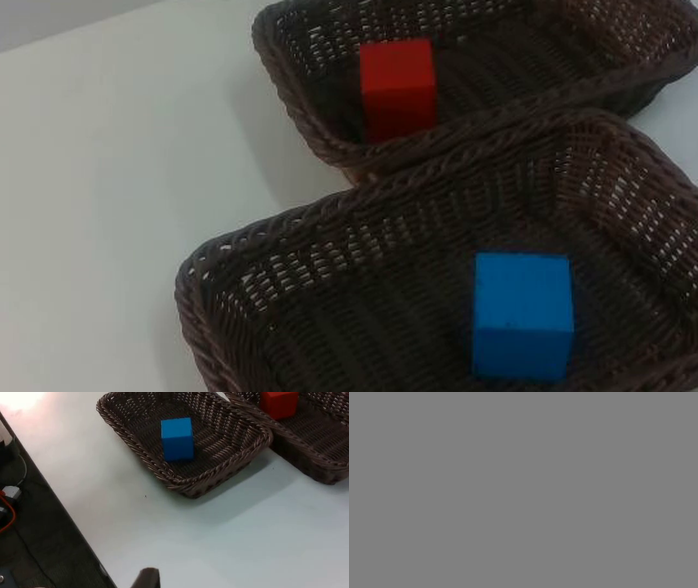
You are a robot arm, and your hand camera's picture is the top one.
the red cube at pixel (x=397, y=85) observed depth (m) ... 0.525
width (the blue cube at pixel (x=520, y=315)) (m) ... 0.050
